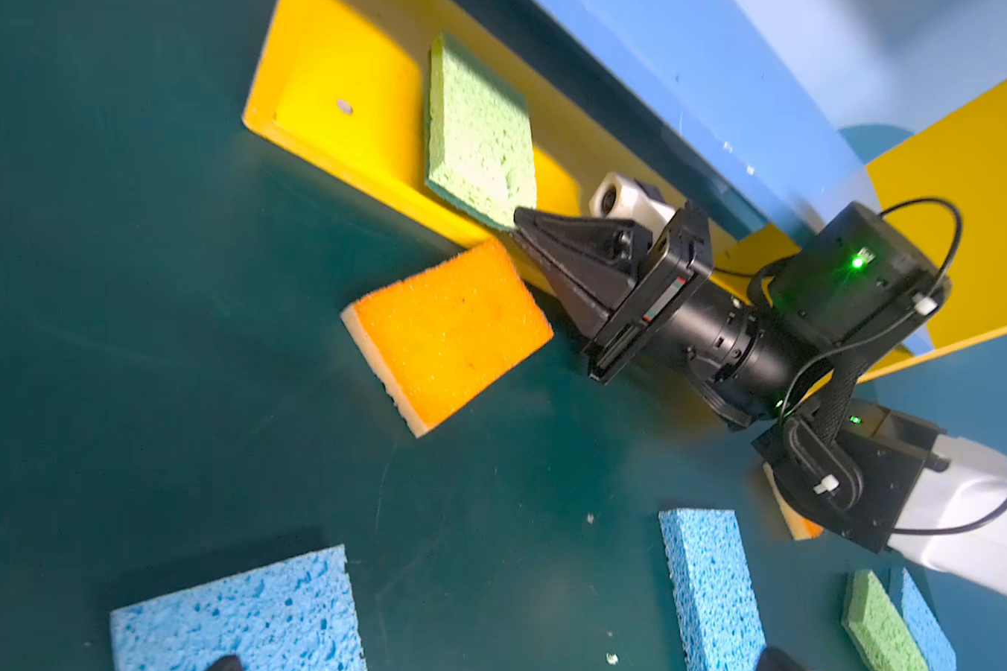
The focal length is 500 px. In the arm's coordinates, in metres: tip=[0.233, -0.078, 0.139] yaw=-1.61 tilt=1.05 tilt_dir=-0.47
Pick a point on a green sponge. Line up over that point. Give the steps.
Green sponge: pixel (476, 131)
Where the gripper would land: (299, 652)
Offset right in the picture ≈ 0.053 m
Offset up in the picture ≈ 0.254 m
Picture right, in the arm's axes = (cos(yaw), sin(yaw)) = (cos(-1.61), sin(-1.61)) = (-0.039, -0.999)
Picture up, in the arm's axes = (-sin(yaw), cos(yaw)) = (0.999, -0.039)
Move = offset right × picture right + offset up × picture up = 0.053 × (-0.039, -0.999) + 0.254 × (0.999, -0.039) = (0.252, -0.063) m
Goal = tip + move = (0.233, -0.078) + (0.252, -0.063) = (0.485, -0.141) m
Distance to move = √(0.252² + (-0.063)²) = 0.260 m
Lined up before moving (within 0.02 m)? 0.260 ≥ 0.02, so no
